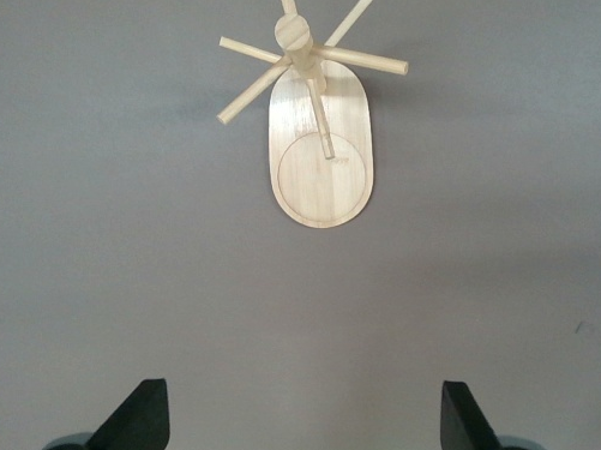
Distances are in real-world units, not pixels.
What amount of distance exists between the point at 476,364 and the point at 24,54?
0.754 m

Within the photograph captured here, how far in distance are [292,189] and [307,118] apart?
0.313ft

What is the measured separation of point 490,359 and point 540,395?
96 millimetres

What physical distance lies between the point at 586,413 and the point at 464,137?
1.467 feet

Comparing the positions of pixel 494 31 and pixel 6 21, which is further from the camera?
pixel 6 21

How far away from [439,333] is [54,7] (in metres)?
0.679

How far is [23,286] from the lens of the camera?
2.291 feet

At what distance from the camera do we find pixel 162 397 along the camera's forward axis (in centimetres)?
15.0

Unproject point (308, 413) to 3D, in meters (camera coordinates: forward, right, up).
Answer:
(0.690, 0.013, -0.282)

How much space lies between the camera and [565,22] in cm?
57.1

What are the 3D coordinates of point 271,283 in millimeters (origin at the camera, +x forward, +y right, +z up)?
(663, -40, -83)

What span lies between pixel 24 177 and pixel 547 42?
2.381 feet

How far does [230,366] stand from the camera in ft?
2.262

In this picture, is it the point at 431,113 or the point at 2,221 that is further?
the point at 2,221

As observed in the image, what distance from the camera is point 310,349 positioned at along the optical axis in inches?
26.54

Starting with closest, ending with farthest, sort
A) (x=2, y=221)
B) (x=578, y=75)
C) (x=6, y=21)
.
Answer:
(x=578, y=75) < (x=6, y=21) < (x=2, y=221)

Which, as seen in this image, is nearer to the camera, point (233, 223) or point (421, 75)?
point (421, 75)

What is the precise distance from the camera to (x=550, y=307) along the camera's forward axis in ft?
2.067

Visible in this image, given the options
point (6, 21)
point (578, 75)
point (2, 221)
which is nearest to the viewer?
point (578, 75)

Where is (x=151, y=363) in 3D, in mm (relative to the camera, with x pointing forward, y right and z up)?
(700, -220, -205)

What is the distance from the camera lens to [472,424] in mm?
118

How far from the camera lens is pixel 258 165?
25.13 inches

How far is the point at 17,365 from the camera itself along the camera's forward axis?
28.37 inches
